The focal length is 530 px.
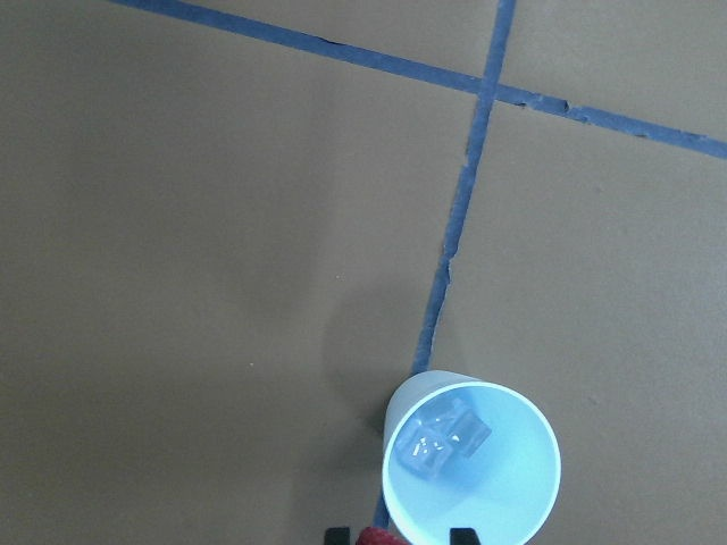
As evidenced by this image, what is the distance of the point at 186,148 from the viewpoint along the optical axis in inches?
11.79

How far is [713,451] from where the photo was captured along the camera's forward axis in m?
0.320

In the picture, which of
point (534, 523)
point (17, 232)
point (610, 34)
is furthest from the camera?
point (610, 34)

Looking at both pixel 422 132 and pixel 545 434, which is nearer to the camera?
pixel 545 434

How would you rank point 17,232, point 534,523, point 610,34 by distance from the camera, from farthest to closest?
point 610,34 → point 17,232 → point 534,523

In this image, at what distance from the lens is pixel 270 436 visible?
0.994 feet

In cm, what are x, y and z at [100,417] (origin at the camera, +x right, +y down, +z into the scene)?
(-14.8, 8.0, 29.7)

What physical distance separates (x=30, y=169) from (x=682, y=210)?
0.379m

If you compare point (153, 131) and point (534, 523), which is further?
point (153, 131)

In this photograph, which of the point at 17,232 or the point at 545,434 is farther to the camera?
the point at 17,232

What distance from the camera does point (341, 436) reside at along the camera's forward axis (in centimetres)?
30.5

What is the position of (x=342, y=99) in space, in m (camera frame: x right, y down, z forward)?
(-0.012, -0.102, 0.305)

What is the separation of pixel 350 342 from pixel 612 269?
6.38 inches

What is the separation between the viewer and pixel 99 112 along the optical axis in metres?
0.296

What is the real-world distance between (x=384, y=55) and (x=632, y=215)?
17.5cm

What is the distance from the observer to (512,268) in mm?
311

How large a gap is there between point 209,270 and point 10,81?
0.153 meters

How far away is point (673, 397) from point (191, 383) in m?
0.285

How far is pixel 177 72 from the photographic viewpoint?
29.9cm

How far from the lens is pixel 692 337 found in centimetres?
31.8

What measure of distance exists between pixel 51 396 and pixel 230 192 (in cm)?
15.2

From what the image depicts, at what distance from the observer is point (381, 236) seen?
0.307m

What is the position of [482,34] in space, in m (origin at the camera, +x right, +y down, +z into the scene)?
(0.069, -0.141, 0.309)
